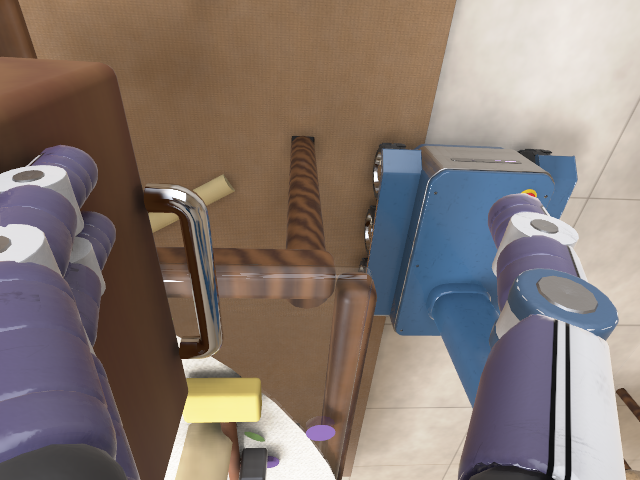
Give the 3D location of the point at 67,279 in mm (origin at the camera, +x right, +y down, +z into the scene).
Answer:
(-66, 10, 95)

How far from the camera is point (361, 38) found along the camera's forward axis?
918 mm

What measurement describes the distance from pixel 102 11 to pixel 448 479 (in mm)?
2860

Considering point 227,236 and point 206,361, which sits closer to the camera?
point 206,361

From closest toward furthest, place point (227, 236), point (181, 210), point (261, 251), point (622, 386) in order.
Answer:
point (181, 210)
point (261, 251)
point (227, 236)
point (622, 386)

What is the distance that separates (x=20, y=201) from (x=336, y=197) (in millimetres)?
1095

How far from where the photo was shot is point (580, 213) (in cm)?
125.5

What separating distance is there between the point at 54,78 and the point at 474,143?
1.140 meters

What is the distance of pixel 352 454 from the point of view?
6.780 ft

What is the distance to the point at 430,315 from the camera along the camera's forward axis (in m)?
1.062

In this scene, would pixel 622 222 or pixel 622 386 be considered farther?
pixel 622 386

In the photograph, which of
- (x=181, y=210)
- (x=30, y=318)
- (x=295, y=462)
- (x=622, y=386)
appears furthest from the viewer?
(x=622, y=386)

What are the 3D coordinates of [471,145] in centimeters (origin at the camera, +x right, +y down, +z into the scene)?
(45.7, -28.5, 110.1)

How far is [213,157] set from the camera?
1.069 m

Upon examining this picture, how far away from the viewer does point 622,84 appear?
3.358ft

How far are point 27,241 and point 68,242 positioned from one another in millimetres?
15

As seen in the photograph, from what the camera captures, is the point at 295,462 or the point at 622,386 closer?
the point at 295,462

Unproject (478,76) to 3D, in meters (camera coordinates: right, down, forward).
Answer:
(0.431, -0.445, 0.993)

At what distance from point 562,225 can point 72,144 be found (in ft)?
0.555

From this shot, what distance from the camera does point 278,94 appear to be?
38.65 inches

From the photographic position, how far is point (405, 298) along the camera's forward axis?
1064 mm

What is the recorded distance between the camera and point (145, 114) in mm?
993

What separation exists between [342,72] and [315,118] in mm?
138
